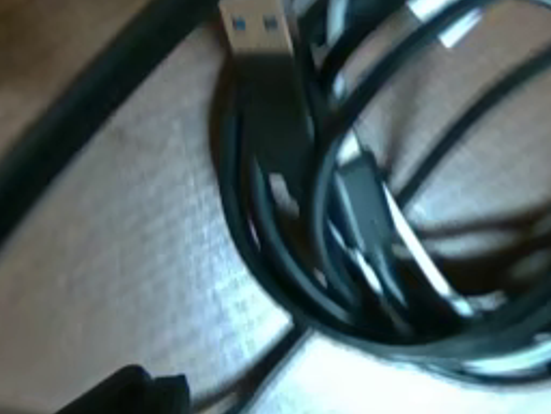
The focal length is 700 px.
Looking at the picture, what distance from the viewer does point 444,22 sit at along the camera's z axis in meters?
0.13

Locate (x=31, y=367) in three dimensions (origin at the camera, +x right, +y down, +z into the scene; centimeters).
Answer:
(-5.4, 3.6, 17.2)

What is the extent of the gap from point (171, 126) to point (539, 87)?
88 millimetres

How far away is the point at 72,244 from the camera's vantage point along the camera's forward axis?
0.533ft

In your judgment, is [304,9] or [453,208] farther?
[453,208]

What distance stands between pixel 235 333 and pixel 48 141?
0.202 ft

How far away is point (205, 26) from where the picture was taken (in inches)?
5.89

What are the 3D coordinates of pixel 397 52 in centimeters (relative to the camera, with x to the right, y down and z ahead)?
(2.4, -3.0, 13.3)

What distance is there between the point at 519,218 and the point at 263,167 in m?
0.07

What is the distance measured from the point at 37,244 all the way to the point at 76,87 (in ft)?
0.12

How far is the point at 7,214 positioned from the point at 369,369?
0.308 ft

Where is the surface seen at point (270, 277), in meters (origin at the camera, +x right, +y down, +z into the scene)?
(0.000, 0.015, 0.154)

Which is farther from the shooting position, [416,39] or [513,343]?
[513,343]

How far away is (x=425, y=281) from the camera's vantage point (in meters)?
0.16

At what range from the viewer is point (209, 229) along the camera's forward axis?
166 mm

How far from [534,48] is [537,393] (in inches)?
3.95

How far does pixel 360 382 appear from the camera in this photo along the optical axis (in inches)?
7.32

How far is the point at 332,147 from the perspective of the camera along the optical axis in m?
0.13

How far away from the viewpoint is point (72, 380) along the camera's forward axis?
0.17 m

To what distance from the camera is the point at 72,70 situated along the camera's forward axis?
15.0cm

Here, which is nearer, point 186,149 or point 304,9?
point 304,9
